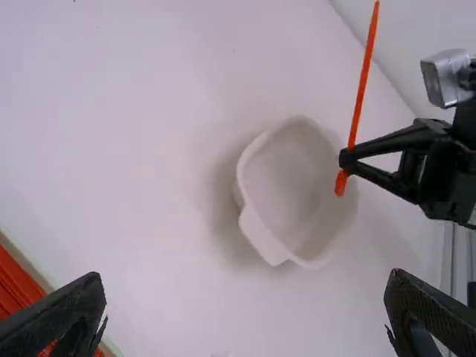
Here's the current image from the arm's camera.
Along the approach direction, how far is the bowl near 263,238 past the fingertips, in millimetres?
about 141 millimetres
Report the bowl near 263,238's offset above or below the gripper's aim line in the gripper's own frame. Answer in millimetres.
88 millimetres down
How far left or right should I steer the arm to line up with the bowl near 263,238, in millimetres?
17 millimetres to the right
